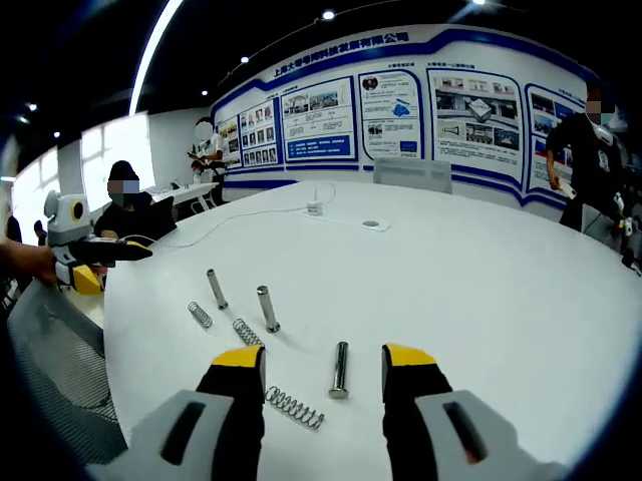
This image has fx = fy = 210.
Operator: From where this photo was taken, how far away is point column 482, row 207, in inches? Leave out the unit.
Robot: 25.4
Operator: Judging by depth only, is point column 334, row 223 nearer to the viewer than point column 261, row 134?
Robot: yes
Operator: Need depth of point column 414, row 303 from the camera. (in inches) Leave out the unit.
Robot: 9.7
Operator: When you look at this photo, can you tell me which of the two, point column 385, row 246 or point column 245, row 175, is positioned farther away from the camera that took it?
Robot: point column 245, row 175
